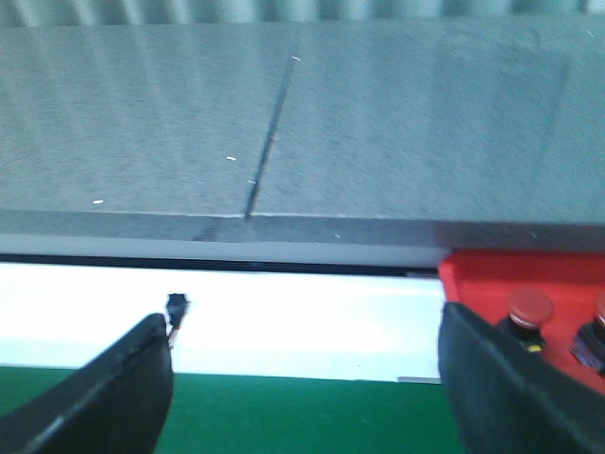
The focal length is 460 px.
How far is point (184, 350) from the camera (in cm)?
47.4
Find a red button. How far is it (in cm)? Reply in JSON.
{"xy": [530, 306], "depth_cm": 40.3}
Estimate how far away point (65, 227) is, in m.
0.523
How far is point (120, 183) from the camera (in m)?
0.542
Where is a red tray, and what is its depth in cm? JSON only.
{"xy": [479, 279], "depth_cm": 51.6}
